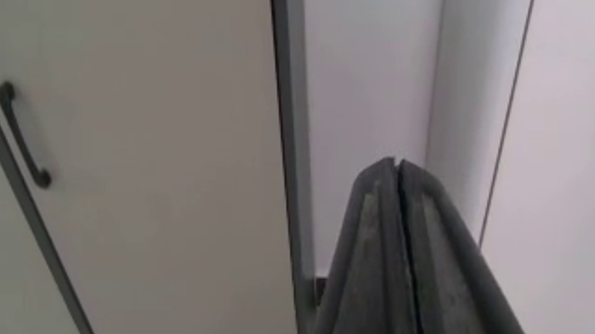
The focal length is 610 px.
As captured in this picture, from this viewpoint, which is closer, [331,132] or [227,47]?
[227,47]

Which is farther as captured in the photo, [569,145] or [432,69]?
[432,69]

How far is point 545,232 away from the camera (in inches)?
17.14

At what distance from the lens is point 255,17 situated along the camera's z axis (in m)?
0.352

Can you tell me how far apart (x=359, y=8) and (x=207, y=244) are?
258 mm

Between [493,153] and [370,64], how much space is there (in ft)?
0.718

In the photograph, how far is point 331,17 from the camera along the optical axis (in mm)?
565

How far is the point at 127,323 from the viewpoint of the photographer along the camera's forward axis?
51.4 cm

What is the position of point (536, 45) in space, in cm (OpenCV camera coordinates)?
(13.9, -7.1, 34.9)

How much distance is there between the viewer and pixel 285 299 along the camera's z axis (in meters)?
0.493

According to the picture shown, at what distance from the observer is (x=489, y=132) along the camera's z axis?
388 mm

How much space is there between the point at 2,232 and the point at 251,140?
0.200 meters

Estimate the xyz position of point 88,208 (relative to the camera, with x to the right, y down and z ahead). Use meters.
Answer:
(-0.145, 0.030, 0.437)

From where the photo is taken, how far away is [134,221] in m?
0.442

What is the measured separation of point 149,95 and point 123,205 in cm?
9.2

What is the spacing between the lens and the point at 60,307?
500mm

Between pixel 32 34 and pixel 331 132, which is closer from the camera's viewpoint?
pixel 32 34

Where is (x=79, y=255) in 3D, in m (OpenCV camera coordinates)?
(-0.162, 0.067, 0.465)

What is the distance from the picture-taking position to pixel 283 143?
0.402m

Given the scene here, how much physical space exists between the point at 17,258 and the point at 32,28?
0.635 feet

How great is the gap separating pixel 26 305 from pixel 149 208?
154mm
